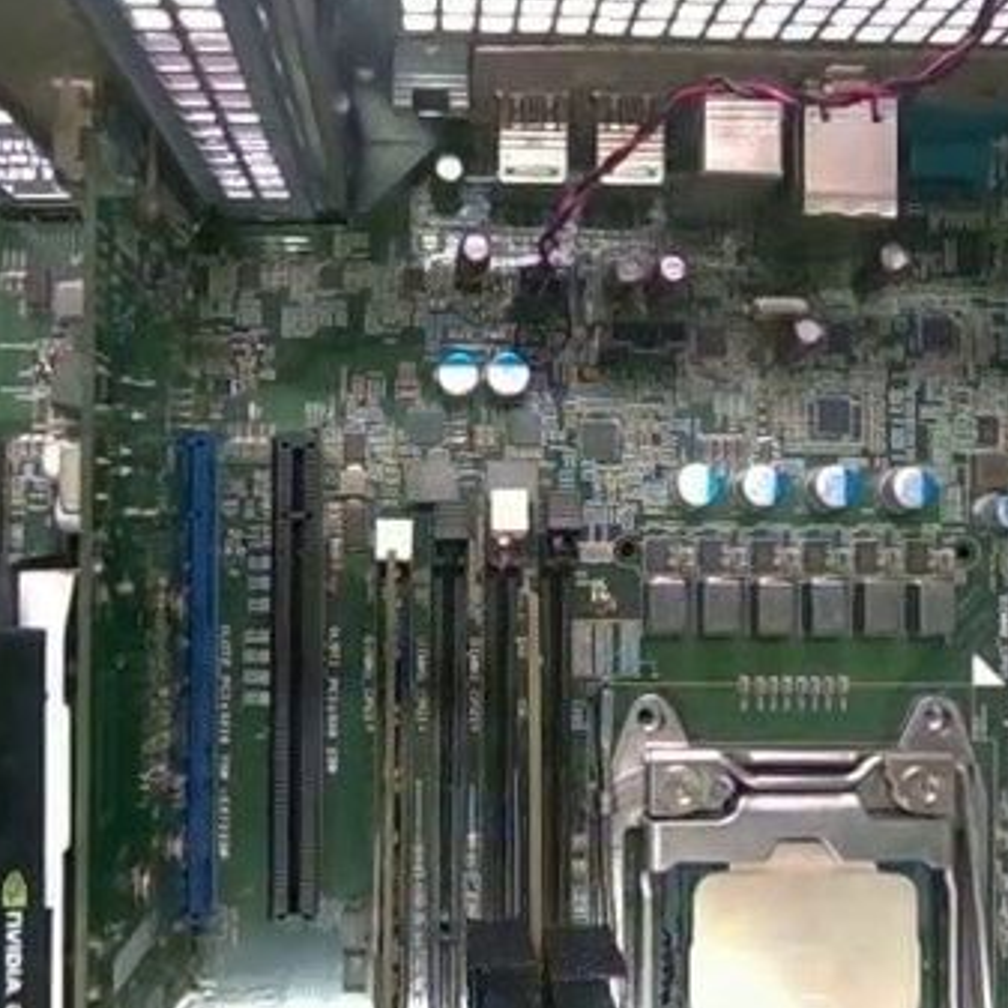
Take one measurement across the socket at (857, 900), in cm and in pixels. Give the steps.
Real size: about 7.3 cm
Edges: (611, 900), (991, 900)
Size in the image = 991 - 611 = 380 px
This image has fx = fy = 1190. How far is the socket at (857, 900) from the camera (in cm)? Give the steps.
Depth = focal length * real size / size in the image = 1190 * 7.3 / 380 = 22.9 cm
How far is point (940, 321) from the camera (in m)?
0.233
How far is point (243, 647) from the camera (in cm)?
22.8
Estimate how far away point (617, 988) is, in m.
0.135
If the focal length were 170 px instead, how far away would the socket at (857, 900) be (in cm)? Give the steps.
Depth = focal length * real size / size in the image = 170 * 7.3 / 380 = 3.3 cm
